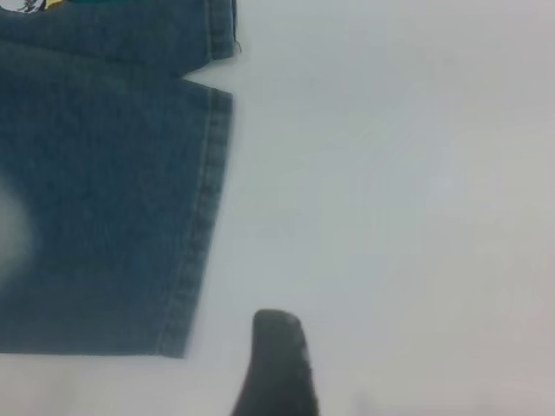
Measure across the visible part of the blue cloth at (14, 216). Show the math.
Actual span: about 22.0 cm
Edge pixels: (10, 352), (20, 45)
Span in the image = sqrt((20 - 10)^2 + (352 - 45)^2) = 307 px
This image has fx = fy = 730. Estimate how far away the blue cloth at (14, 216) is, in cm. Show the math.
Distance = focal length * actual span / span in the image = 730 * 22.0 / 307 = 52.3 cm
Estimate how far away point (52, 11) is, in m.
0.56
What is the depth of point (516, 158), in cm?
48.3
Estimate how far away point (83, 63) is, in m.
0.54
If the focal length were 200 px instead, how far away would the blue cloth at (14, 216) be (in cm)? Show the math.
Distance = focal length * actual span / span in the image = 200 * 22.0 / 307 = 14.3 cm
